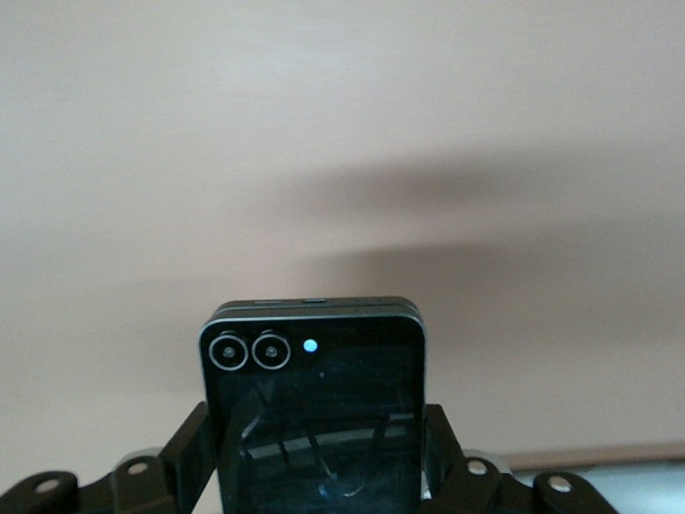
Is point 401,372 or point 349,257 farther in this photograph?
point 349,257

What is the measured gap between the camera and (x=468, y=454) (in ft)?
0.391

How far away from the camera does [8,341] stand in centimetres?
31.5

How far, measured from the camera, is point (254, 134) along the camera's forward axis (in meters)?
0.252

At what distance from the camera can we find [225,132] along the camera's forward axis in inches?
9.95

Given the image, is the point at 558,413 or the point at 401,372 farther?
the point at 558,413

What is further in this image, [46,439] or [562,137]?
[46,439]

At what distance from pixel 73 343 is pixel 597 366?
38.4 centimetres

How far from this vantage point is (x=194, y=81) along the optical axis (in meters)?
0.244

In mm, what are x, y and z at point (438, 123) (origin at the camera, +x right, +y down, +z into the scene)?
(54, -81, 243)

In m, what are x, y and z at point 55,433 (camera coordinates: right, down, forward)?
(-0.242, 0.143, 0.342)

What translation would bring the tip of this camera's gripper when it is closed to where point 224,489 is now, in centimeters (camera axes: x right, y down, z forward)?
(-3.2, 1.8, -2.0)

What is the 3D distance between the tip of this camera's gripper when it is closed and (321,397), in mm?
31

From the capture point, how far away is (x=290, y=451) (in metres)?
0.143

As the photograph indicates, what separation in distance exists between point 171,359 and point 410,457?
227mm

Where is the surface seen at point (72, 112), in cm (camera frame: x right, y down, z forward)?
(-17.0, -9.2, 25.5)

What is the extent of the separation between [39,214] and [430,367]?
0.291 m

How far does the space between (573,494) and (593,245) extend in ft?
0.668

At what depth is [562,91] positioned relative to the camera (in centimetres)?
23.2

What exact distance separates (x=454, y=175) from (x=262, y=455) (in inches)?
7.38

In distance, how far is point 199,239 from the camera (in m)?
0.277

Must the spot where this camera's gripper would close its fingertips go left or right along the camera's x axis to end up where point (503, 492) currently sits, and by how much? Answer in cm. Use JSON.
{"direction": "right", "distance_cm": 5.0}

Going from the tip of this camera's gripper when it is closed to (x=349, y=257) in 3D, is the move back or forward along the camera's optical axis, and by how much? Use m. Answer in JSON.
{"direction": "forward", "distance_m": 0.110}

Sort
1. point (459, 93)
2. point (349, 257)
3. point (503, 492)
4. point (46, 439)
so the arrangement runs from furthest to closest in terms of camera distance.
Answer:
point (46, 439), point (349, 257), point (459, 93), point (503, 492)

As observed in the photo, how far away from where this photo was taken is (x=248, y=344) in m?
0.131

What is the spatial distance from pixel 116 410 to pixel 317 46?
31.0cm

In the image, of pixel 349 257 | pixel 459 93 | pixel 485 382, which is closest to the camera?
pixel 459 93
